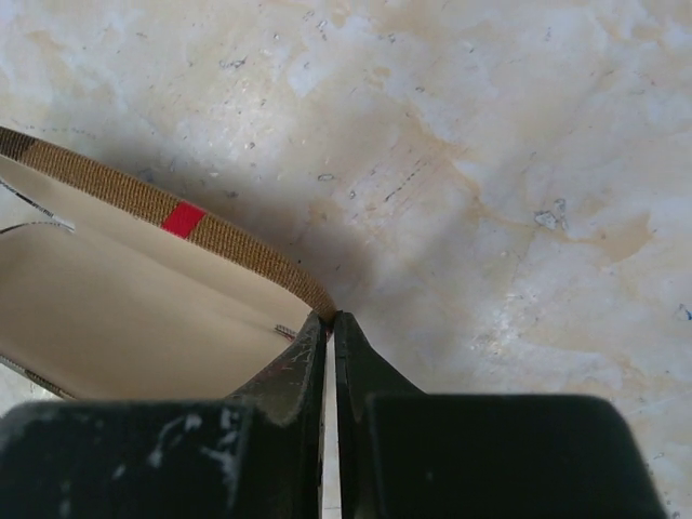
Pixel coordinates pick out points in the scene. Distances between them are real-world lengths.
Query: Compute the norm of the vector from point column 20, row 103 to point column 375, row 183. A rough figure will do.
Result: From point column 20, row 103 to point column 375, row 183 it is 18 cm.
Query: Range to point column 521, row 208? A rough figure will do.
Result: From where the picture was taken, point column 521, row 208 is about 16 cm away.
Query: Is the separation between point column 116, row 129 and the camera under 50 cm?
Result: yes
